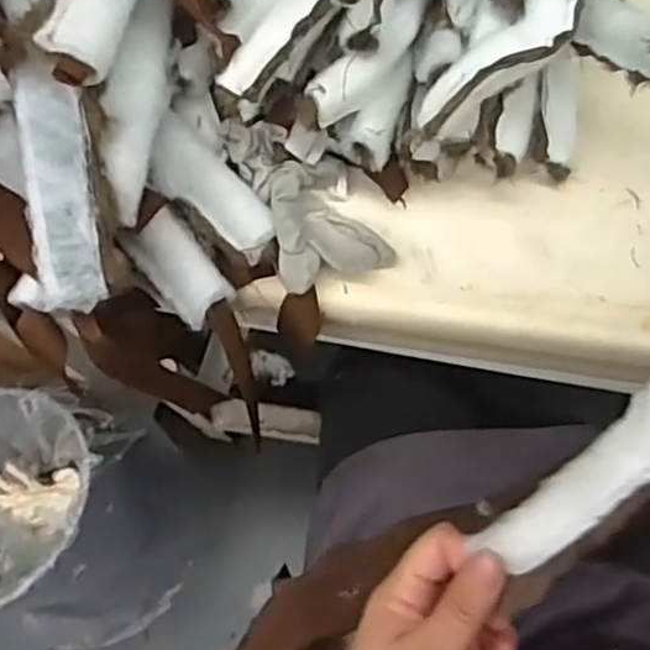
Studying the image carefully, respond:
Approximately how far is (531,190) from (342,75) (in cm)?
16.1

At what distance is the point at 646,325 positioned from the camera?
0.445 metres

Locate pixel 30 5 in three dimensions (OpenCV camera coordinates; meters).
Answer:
(-0.153, -0.173, 0.417)

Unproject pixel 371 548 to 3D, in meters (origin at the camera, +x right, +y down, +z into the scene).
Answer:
(0.037, 0.148, 0.527)

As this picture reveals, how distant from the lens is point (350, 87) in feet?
1.456

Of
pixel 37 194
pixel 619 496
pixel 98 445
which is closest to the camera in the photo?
pixel 619 496

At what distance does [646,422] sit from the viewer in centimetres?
36.0

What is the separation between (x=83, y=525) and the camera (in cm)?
99.0

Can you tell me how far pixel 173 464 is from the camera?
1139 mm

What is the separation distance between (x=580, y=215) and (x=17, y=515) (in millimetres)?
949

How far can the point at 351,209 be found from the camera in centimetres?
51.9

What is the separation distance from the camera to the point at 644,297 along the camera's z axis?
0.451 metres

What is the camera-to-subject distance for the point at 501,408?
62.3 centimetres

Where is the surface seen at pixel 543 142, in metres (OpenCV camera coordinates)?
(0.151, -0.126, 0.476)

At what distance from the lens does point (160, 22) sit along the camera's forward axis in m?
0.479

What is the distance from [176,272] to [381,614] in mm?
244

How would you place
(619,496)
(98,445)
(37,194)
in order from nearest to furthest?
(619,496), (37,194), (98,445)

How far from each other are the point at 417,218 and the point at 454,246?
35 millimetres

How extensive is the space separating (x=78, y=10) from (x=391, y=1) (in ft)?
0.587

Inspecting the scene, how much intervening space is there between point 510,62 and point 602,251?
0.150 metres

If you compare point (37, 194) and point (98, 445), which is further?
point (98, 445)

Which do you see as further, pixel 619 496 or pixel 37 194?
pixel 37 194

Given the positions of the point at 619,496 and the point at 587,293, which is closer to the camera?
the point at 619,496
